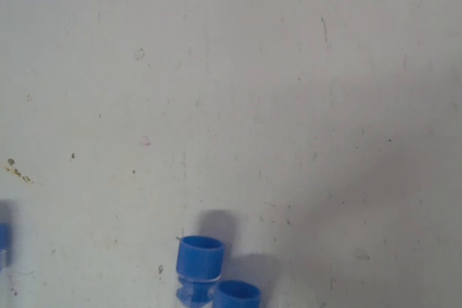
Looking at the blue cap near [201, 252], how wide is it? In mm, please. Around 15 mm, I'd say.
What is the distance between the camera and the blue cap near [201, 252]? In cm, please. Estimated at 11.7 cm.
